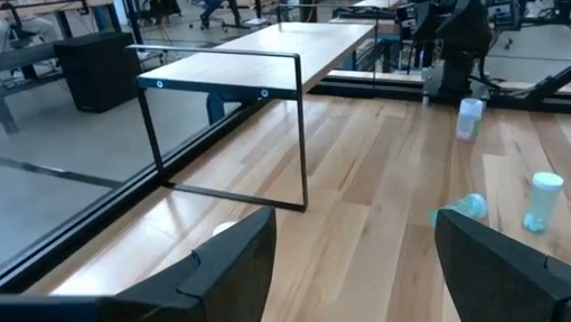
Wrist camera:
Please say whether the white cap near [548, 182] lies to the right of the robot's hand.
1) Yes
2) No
1)
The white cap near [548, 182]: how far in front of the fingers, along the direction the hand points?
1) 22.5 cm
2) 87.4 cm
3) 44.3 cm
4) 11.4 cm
1)
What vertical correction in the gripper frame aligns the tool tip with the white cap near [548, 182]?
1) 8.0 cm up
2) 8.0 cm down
2)
